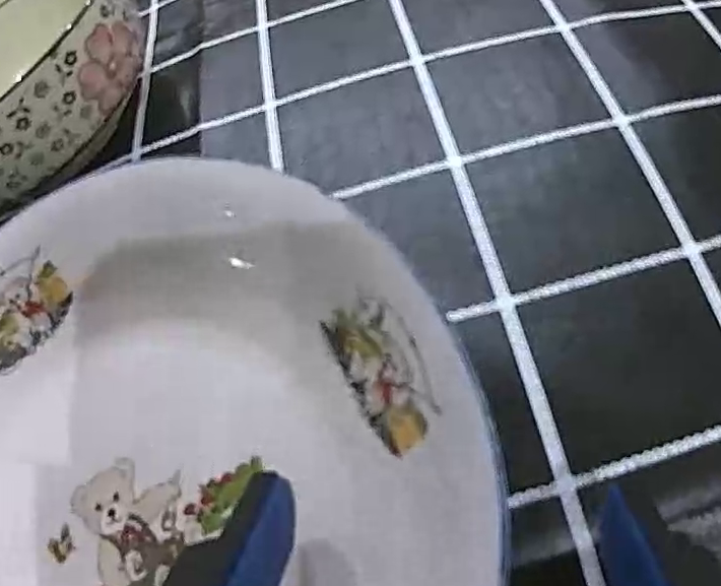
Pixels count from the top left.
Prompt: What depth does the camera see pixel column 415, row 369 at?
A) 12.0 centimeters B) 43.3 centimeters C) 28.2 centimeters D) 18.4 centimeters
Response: A

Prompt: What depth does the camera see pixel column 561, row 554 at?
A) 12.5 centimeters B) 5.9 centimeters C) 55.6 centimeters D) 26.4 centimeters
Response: A

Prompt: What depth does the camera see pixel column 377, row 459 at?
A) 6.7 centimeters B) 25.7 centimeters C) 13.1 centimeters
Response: C

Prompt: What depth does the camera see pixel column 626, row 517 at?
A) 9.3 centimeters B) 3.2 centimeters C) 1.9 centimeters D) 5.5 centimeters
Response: A

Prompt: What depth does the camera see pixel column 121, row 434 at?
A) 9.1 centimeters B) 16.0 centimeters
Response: B

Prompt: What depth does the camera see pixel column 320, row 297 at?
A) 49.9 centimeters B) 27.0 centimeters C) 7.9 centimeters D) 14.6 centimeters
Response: D

